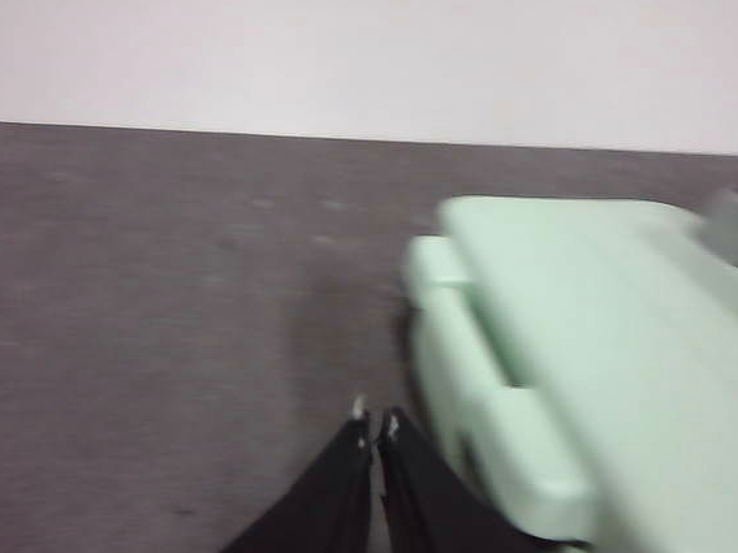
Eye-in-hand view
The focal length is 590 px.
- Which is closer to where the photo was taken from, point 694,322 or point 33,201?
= point 694,322
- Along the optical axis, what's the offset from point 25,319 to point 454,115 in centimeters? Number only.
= 35
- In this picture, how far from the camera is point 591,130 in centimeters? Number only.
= 75
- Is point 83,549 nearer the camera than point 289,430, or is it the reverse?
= point 83,549
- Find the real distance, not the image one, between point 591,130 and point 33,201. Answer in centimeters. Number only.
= 63
